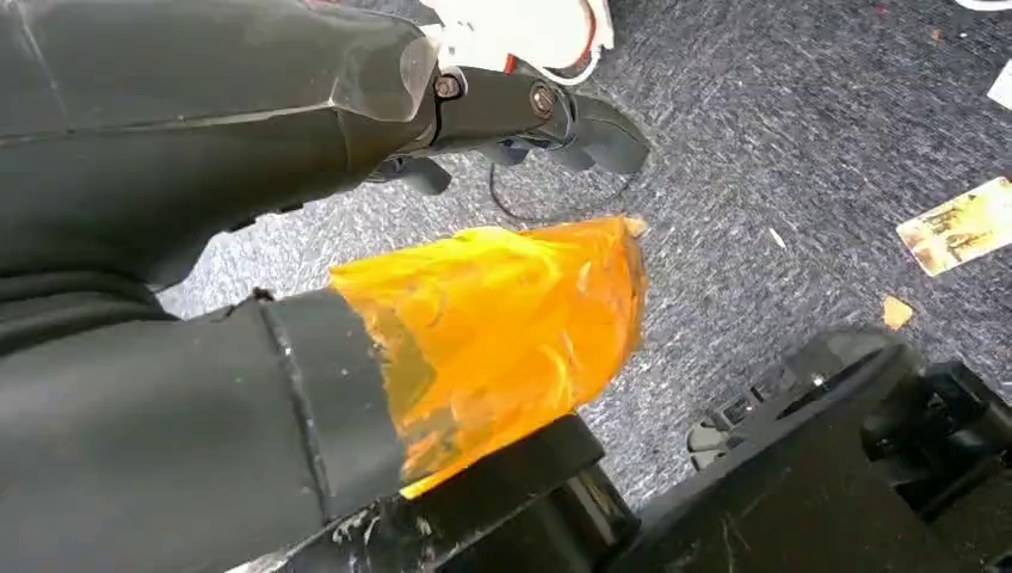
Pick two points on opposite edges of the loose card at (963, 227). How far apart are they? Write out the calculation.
Real span ~ 5.9 cm
Opposite edges: (950, 199), (978, 257)
Span in pixels = sqrt((978 - 950)**2 + (257 - 199)**2) = 64 px
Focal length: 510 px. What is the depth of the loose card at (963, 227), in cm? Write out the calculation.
Depth = focal length * real span / span in pixels = 510 * 5.9 / 64 = 47.0 cm
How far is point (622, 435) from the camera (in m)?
0.676
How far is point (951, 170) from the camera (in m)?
0.481
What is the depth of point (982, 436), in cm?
15.8
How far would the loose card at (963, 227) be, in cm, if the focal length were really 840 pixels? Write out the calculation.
Depth = focal length * real span / span in pixels = 840 * 5.9 / 64 = 77.4 cm
